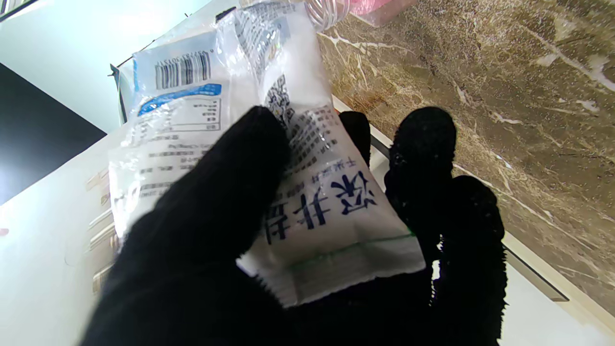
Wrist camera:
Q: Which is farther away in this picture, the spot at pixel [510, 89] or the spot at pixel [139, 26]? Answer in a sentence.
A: That would be the spot at pixel [139, 26].
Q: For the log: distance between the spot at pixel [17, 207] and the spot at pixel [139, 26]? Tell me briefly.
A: 184 centimetres
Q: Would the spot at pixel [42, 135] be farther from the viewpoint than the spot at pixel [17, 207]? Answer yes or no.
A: yes
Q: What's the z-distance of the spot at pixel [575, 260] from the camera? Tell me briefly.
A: Roughly 30 centimetres.
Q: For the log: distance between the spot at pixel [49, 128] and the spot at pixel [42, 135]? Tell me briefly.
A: Looks like 10 centimetres.
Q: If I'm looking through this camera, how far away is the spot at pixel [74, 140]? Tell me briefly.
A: Maybe 302 centimetres.
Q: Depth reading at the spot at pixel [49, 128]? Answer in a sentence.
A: The spot at pixel [49, 128] sits about 283 centimetres away.
